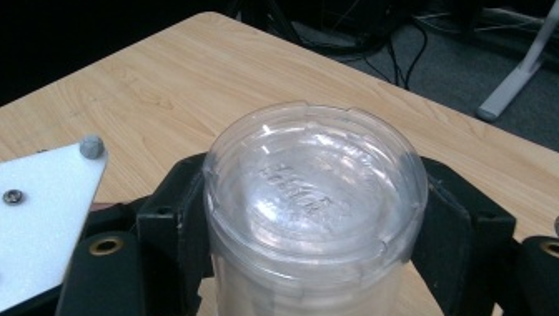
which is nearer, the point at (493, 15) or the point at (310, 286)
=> point at (310, 286)
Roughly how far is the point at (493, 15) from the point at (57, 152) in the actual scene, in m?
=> 2.138
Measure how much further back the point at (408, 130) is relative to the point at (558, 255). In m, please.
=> 0.311
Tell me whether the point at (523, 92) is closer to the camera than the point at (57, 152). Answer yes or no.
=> no
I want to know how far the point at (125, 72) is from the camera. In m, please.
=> 0.460
